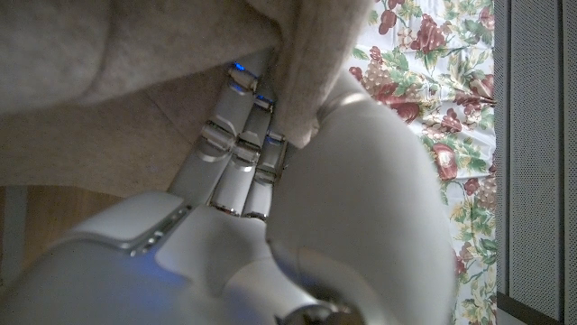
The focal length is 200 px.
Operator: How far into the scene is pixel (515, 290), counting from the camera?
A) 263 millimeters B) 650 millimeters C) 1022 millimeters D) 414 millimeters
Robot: C
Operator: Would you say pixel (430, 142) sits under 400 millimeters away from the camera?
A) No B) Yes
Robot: A
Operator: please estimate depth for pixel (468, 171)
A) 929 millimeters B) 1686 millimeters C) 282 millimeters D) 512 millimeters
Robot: D
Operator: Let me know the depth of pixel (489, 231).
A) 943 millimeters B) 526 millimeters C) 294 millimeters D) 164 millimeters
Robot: B
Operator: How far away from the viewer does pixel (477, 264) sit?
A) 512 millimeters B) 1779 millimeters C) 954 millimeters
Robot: A
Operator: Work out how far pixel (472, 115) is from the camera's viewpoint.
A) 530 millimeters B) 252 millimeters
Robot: A
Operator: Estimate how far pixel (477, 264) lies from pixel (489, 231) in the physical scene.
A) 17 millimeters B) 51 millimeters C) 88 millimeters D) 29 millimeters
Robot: C
